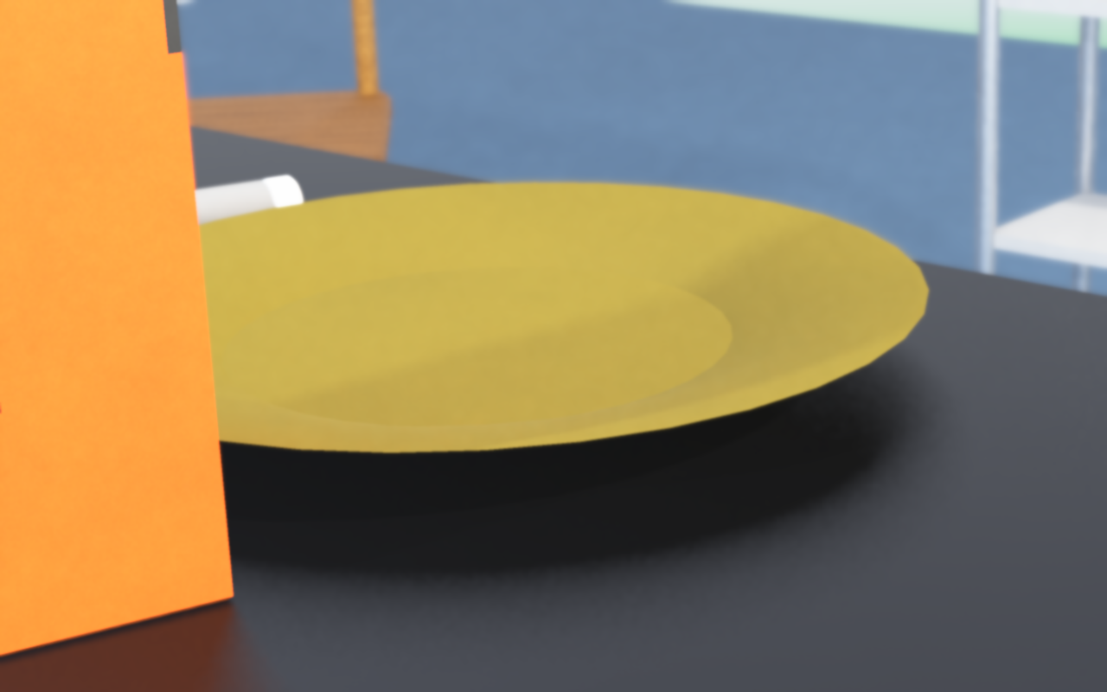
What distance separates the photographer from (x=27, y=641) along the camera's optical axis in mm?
395

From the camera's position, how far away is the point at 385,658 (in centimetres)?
38.7

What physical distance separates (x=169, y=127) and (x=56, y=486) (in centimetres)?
6.5

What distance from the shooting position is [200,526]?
1.331ft

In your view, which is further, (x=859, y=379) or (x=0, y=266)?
(x=859, y=379)

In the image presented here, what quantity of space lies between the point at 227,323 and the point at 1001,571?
0.221 metres

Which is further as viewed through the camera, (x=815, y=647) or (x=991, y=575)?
(x=991, y=575)

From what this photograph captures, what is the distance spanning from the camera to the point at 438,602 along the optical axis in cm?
40.8

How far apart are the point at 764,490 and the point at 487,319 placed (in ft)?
0.402

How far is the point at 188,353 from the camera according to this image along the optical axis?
396 millimetres

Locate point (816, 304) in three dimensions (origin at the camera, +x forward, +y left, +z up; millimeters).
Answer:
(532, -62, 10)

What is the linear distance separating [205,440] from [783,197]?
12.490 ft

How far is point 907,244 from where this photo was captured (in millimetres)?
3836

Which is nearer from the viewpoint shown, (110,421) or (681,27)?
(110,421)

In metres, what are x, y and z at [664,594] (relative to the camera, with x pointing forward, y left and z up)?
(0.407, -0.020, -0.045)

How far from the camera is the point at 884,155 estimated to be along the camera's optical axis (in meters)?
4.444

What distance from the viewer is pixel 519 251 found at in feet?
1.977
